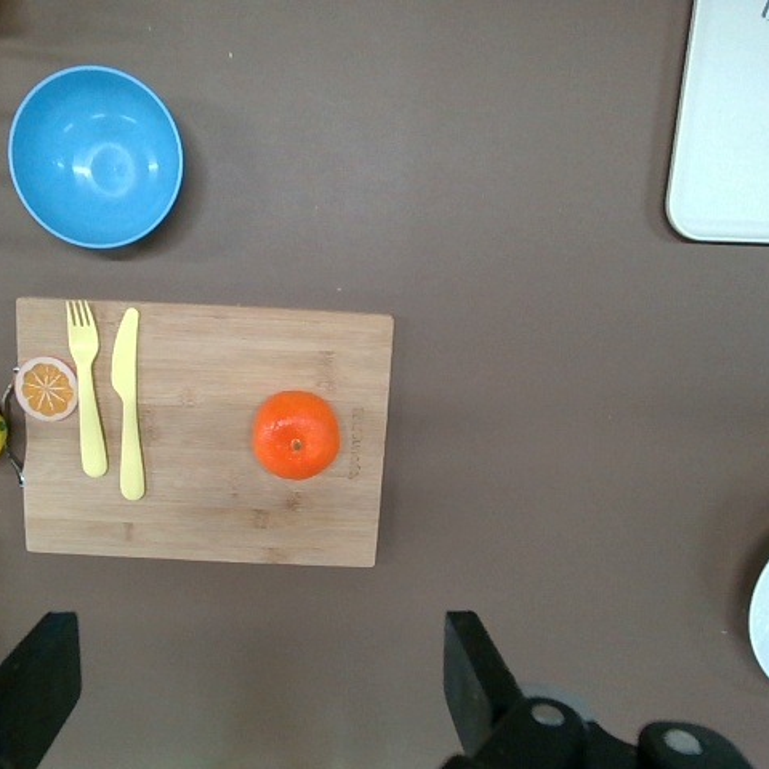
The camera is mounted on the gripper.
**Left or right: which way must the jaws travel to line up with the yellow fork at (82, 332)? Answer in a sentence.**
With respect to the fingers, the yellow fork at (82, 332) is located on the left.

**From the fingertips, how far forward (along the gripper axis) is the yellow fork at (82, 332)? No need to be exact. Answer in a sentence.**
In the gripper's forward direction, the gap from the tips to the yellow fork at (82, 332) measures 38 centimetres.

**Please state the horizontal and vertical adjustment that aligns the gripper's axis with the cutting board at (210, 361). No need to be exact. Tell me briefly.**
Move the gripper 7 centimetres left and 5 centimetres up.

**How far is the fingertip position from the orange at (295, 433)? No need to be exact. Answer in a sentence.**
The separation between the fingertips and the orange at (295, 433) measures 34 centimetres.

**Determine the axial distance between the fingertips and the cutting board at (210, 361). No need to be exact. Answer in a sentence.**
Projected onto the approach axis, the distance from the fingertips to the cutting board at (210, 361) comes to 39 centimetres.

